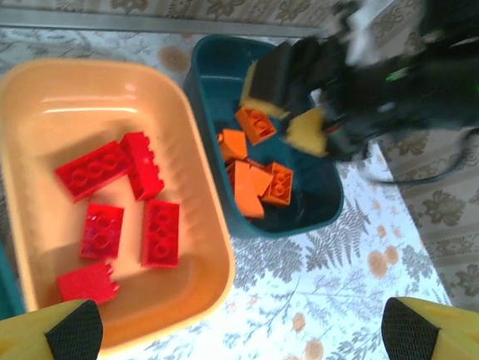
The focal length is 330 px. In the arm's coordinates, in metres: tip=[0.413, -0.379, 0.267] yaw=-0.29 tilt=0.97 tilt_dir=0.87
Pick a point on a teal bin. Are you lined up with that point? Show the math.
Teal bin: at (221, 60)
Spot straight below the gripper: (103, 328)
Gap right in the image ≈ 0.089 m
Gap up in the image ≈ 0.314 m
Image right, in the arm's axes = (cos(yaw), sin(yaw)) = (cos(-0.29), sin(-0.29)) = (0.958, -0.286)
Image up, in the arm's axes = (-sin(yaw), cos(yaw)) = (0.286, 0.958)
Move = gap right * image right + gap up * image up = 0.089 * (0.958, -0.286) + 0.314 * (0.286, 0.958) = (0.175, 0.275) m
New position = tip + move = (0.413, -0.379) + (0.175, 0.275) = (0.588, -0.104) m
Length of the move = sqrt(0.175^2 + 0.275^2) = 0.326 m
Lined up (within 0.02 m)? 0.326 >= 0.02, so no
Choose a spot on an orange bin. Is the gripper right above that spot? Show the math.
Orange bin: at (59, 109)
Spot straight below the gripper: (103, 328)
Gap right in the image ≈ -0.072 m
Gap up in the image ≈ 0.196 m
Image right, in the arm's axes = (cos(yaw), sin(yaw)) = (cos(-0.29), sin(-0.29)) = (0.958, -0.286)
Image up, in the arm's axes = (-sin(yaw), cos(yaw)) = (0.286, 0.958)
Move = gap right * image right + gap up * image up = -0.072 * (0.958, -0.286) + 0.196 * (0.286, 0.958) = (-0.013, 0.208) m
New position = tip + move = (0.413, -0.379) + (-0.013, 0.208) = (0.400, -0.171) m
Length of the move = sqrt((-0.013)^2 + 0.208^2) = 0.208 m
Lined up (within 0.02 m)? 0.208 >= 0.02, so no
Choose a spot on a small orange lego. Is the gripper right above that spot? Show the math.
Small orange lego: at (277, 195)
Spot straight below the gripper: (103, 328)
Gap right in the image ≈ 0.179 m
Gap up in the image ≈ 0.153 m
Image right, in the arm's axes = (cos(yaw), sin(yaw)) = (cos(-0.29), sin(-0.29)) = (0.958, -0.286)
Image up, in the arm's axes = (-sin(yaw), cos(yaw)) = (0.286, 0.958)
Move = gap right * image right + gap up * image up = 0.179 * (0.958, -0.286) + 0.153 * (0.286, 0.958) = (0.215, 0.095) m
New position = tip + move = (0.413, -0.379) + (0.215, 0.095) = (0.628, -0.284) m
Length of the move = sqrt(0.215^2 + 0.095^2) = 0.235 m
Lined up (within 0.02 m)? 0.235 >= 0.02, so no
